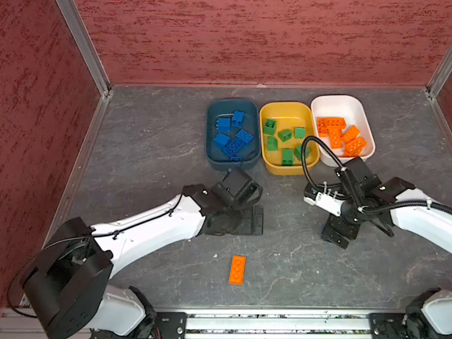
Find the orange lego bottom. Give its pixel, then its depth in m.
(237, 265), 0.844 m
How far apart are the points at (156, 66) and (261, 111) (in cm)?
42.1
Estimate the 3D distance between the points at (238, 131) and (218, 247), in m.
0.355
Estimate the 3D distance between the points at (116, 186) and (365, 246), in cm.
69.9
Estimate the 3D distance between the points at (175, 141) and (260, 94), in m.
0.338
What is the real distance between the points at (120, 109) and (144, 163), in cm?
25.4
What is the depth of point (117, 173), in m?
1.021
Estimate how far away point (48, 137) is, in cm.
95.2
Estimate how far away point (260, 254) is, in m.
0.872
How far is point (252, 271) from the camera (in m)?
0.840
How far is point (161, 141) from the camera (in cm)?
109.6
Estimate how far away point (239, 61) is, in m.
1.185
